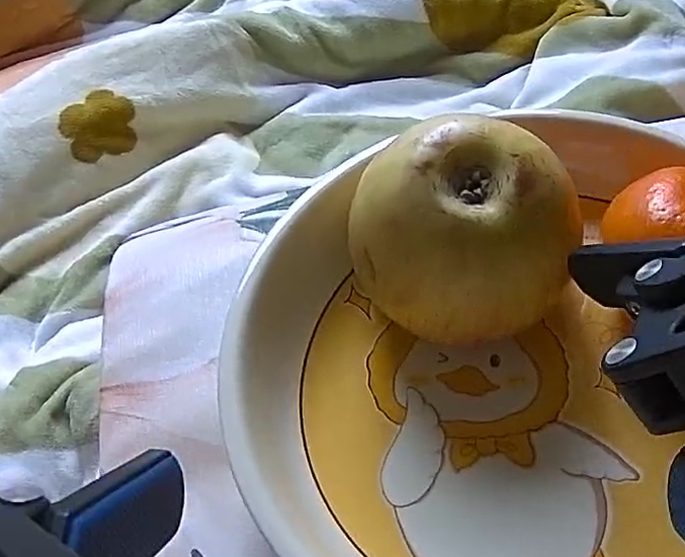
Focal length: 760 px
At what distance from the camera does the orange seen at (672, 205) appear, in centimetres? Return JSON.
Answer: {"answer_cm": 20.6}
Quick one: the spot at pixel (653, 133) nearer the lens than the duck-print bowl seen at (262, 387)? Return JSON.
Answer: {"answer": false}
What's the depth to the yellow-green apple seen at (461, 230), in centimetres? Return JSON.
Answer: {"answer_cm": 19.9}
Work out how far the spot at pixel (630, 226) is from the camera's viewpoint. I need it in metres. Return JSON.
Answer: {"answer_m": 0.207}
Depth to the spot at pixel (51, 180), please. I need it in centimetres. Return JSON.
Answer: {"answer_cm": 56.2}
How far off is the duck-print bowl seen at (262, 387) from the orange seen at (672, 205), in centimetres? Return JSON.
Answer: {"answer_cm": 13.1}
